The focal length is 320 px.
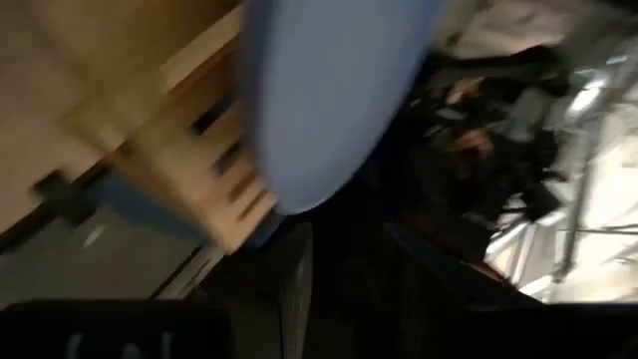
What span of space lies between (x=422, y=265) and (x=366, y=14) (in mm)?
178

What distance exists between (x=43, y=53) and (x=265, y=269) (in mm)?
236

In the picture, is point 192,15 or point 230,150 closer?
point 230,150

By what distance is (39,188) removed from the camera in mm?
239

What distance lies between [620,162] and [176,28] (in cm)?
314.4

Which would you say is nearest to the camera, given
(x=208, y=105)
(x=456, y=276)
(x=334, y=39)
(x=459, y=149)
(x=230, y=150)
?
(x=456, y=276)

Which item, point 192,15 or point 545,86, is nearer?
point 192,15

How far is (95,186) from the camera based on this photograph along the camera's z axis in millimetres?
280

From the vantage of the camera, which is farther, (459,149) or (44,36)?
(459,149)

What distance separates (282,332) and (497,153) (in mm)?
770

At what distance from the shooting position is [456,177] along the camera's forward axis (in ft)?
2.364

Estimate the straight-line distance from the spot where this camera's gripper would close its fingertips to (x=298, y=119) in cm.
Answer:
10.3

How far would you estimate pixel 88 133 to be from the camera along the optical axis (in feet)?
0.803

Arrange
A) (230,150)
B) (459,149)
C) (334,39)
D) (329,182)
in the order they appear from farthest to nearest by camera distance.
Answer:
(459,149) → (329,182) → (334,39) → (230,150)

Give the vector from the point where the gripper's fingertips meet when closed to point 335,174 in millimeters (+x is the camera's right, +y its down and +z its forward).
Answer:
(1, -26, 142)

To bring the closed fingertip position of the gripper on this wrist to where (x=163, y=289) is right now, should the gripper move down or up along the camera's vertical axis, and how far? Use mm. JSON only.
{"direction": "down", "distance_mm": 435}

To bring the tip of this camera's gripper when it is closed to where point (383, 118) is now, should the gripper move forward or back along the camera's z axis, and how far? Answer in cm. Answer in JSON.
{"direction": "forward", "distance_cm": 15.0}

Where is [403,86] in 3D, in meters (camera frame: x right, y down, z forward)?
(0.065, -0.077, 0.255)

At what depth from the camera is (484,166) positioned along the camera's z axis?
0.711 m

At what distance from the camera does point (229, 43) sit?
0.387ft

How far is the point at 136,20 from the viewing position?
24.4 centimetres

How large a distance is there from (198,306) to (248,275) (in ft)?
0.110

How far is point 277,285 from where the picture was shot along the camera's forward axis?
2.53 inches

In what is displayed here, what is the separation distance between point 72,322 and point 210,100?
103mm

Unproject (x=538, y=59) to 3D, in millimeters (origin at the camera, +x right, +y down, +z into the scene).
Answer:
(514, -292, 753)

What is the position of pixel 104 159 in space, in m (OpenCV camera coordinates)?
(-0.185, -0.020, 0.273)

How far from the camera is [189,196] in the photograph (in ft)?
0.467
